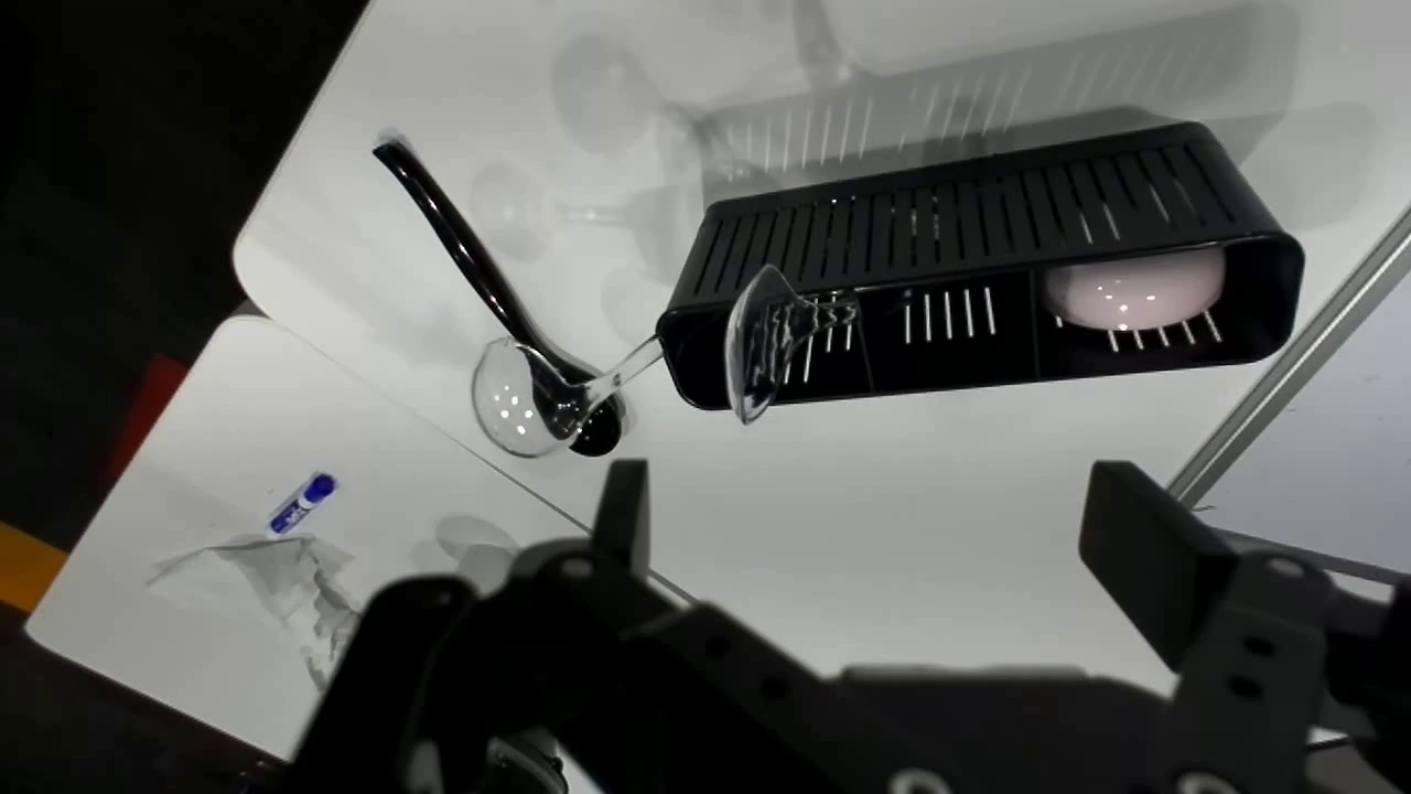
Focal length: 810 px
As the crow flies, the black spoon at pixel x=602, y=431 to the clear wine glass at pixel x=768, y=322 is 11.0 in.
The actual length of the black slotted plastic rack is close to 9.6 in.
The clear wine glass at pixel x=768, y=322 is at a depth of 12.8 in.
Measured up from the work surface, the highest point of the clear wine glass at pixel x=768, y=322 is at 7.2 in.
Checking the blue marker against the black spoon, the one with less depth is the black spoon.
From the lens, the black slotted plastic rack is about 13.5 in away.
